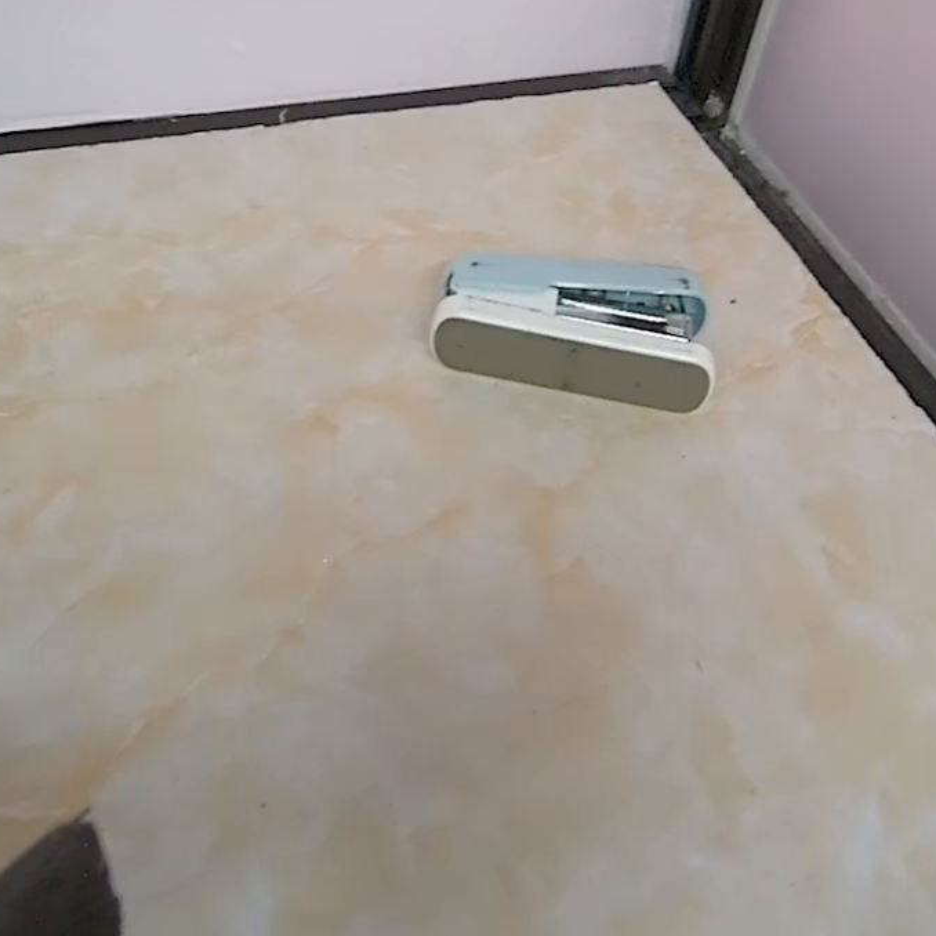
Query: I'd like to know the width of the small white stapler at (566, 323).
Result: Roughly 50 millimetres.
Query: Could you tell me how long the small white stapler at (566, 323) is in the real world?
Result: Roughly 97 millimetres.
